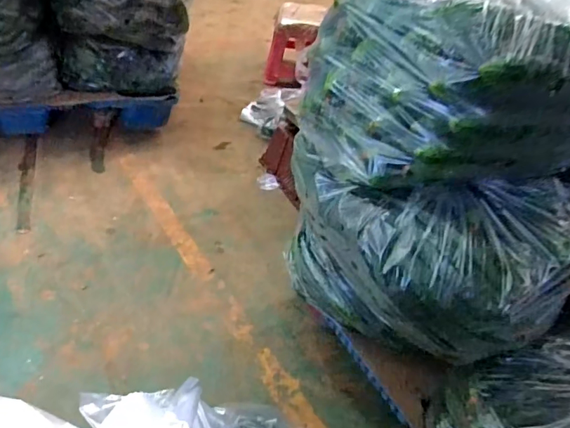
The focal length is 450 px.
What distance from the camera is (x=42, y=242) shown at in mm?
1234

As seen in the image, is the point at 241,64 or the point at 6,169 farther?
the point at 241,64

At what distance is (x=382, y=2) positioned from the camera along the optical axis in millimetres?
688

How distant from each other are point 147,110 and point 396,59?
1.302m

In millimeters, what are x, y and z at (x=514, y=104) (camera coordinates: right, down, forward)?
(268, -125, 655)

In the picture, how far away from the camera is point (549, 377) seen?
0.781m

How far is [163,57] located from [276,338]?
3.766ft

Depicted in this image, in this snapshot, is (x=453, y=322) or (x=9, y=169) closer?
(x=453, y=322)

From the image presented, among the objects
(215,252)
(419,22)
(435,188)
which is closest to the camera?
(419,22)

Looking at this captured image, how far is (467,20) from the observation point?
62.6 cm

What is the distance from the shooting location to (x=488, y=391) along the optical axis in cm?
76.1

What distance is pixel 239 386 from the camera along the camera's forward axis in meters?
1.000

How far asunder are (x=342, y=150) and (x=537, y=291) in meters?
0.327

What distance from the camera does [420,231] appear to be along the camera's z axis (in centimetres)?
69.9

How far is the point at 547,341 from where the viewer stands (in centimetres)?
81.4

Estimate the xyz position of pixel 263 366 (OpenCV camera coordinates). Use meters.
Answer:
(-0.054, 0.369, 1.064)

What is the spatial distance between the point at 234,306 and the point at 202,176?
0.596 meters

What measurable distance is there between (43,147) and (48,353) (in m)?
0.946

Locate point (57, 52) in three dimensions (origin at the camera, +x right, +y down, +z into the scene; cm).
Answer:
(-79.5, -56.2, 154.1)

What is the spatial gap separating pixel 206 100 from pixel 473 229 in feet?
5.423

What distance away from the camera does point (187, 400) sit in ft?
2.485

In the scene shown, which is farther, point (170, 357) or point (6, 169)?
point (6, 169)

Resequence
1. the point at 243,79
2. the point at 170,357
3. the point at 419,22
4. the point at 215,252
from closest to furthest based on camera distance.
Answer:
the point at 419,22 → the point at 170,357 → the point at 215,252 → the point at 243,79
